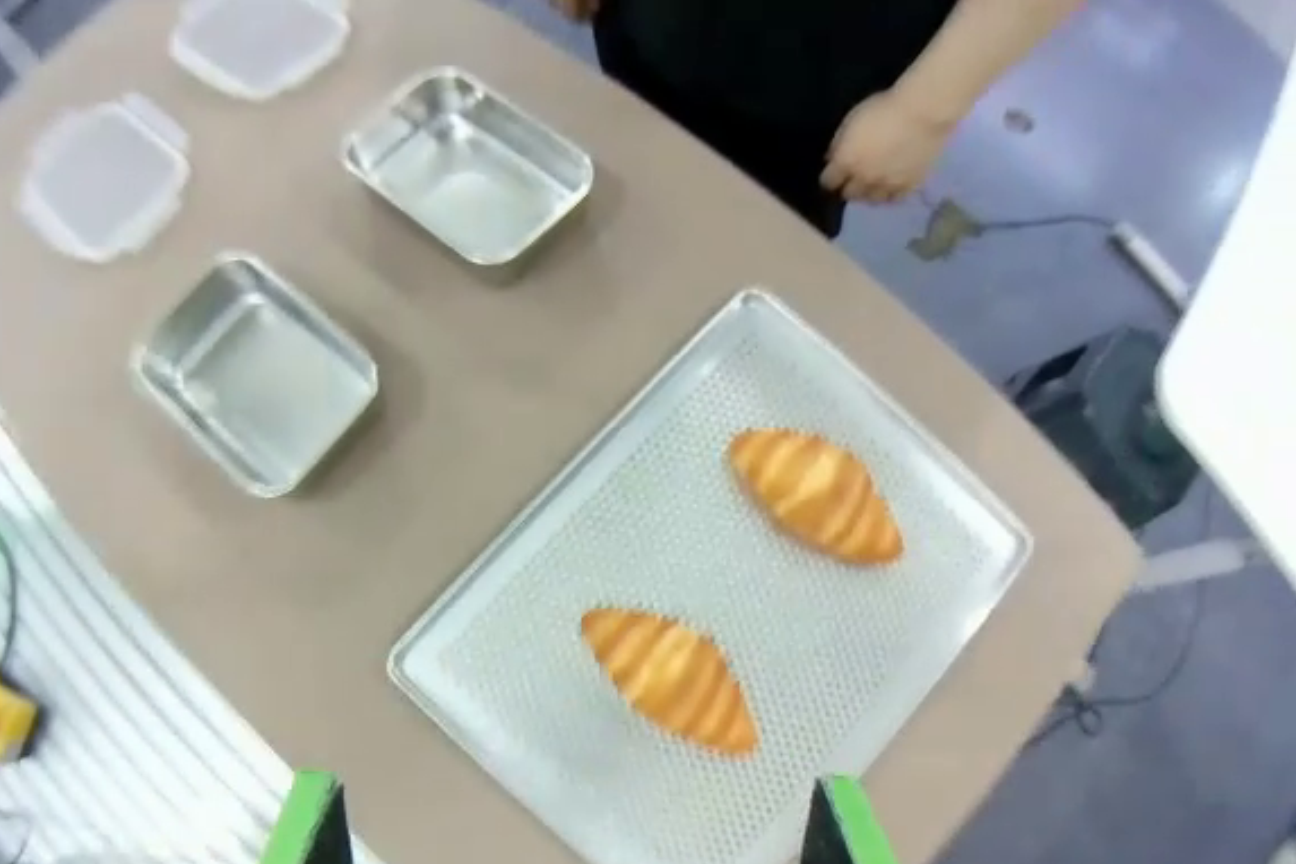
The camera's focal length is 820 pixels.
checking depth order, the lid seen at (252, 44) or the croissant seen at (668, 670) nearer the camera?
croissant
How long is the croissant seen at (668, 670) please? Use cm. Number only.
14.3
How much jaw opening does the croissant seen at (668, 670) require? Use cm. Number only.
6.4
